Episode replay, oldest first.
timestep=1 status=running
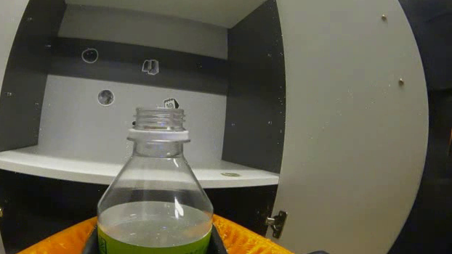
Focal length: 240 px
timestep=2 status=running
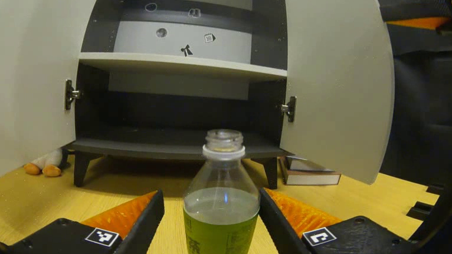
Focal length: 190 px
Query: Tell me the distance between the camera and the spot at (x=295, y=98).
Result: 15.7 in or so.
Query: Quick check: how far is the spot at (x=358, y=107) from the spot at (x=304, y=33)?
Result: It comes to 9.0 in.
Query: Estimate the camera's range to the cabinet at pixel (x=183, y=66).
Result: It's 14.8 in away.
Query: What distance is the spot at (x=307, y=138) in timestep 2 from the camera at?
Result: Around 14.3 in.
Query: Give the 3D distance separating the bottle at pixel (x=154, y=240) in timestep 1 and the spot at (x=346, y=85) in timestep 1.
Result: Looks like 12.9 in.
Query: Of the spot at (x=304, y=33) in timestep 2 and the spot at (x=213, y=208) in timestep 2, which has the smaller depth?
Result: The spot at (x=213, y=208) in timestep 2 sits closer.
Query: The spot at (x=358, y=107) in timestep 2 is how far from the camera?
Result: Approximately 9.6 in.
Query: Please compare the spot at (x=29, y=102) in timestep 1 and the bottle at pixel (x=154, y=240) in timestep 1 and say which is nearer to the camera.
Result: The bottle at pixel (x=154, y=240) in timestep 1 is in front.
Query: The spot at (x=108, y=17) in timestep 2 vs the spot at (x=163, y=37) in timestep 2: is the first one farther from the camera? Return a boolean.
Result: False
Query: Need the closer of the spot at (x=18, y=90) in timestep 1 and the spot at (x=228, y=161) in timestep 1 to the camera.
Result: The spot at (x=18, y=90) in timestep 1, I think.
